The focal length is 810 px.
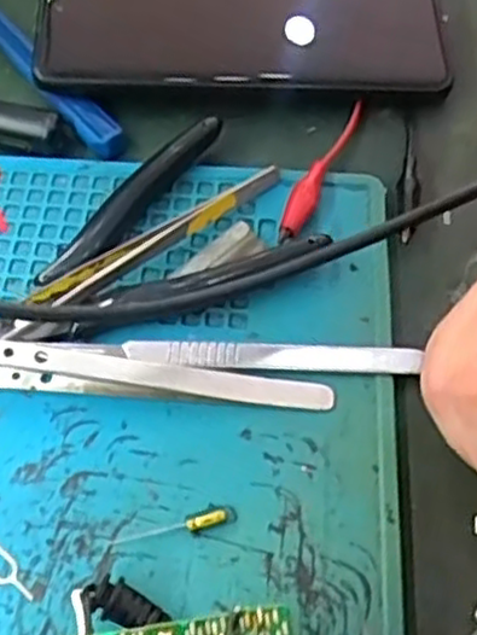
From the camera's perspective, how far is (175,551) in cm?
23.7

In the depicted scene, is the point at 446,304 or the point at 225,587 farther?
the point at 446,304

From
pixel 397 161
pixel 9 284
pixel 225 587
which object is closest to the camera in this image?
pixel 225 587

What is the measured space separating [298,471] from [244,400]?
2.8 centimetres

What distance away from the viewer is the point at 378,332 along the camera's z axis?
27.2 cm

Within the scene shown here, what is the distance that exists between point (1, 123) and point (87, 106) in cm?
3.4

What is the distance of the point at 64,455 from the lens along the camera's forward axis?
25.1 centimetres

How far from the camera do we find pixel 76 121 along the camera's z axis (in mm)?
315

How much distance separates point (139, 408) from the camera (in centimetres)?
25.9

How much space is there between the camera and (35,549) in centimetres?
23.6

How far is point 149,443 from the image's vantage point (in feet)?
0.832

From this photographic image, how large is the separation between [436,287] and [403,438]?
0.190 feet

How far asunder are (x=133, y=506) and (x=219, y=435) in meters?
0.035

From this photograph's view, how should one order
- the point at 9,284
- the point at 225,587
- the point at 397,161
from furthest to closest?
the point at 397,161, the point at 9,284, the point at 225,587

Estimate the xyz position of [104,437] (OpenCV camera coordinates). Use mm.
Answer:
(-42, 38, 255)

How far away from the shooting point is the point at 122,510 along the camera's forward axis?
24.3cm

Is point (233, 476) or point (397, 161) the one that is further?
point (397, 161)

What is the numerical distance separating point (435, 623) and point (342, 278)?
4.43 inches

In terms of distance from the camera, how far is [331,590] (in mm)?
233

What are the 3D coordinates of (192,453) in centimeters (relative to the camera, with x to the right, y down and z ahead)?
(-1.4, 4.2, 25.3)

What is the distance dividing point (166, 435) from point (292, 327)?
0.056 meters

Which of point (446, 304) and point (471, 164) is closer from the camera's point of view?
point (446, 304)

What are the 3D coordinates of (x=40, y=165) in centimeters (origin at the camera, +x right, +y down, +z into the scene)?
(-7.7, -5.9, 30.8)
